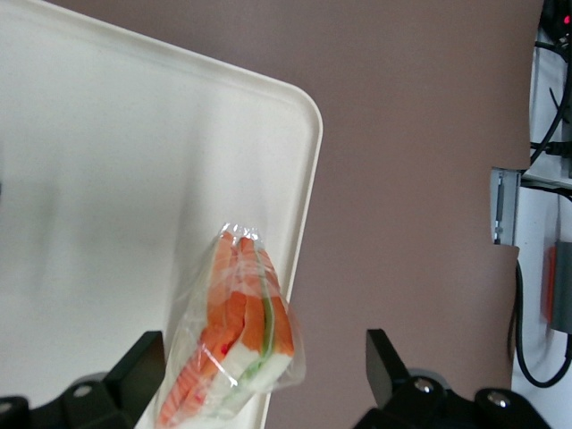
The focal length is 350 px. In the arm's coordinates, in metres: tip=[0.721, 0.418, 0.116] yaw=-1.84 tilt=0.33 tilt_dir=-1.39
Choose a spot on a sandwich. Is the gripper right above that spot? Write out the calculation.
Sandwich: at (241, 335)
Going straight down, the gripper lands at: (258, 319)
Error right in the picture ~ -0.009 m
Error up in the picture ~ -0.006 m
Picture right, in the arm's axes = (cos(yaw), sin(yaw)) = (cos(-1.84), sin(-1.84)) = (-0.266, -0.964)
Picture up, in the arm's axes = (-sin(yaw), cos(yaw)) = (0.964, -0.266)
Move = error right * picture right + error up * picture up = -0.009 * (-0.266, -0.964) + (-0.006) * (0.964, -0.266) = (-0.003, 0.010) m
Target = tip + move = (0.721, 0.418) + (-0.003, 0.010) = (0.718, 0.428) m
Length of the move = sqrt((-0.003)**2 + 0.010**2) = 0.010 m
Lined up (within 0.02 m)? 0.010 < 0.02, so yes
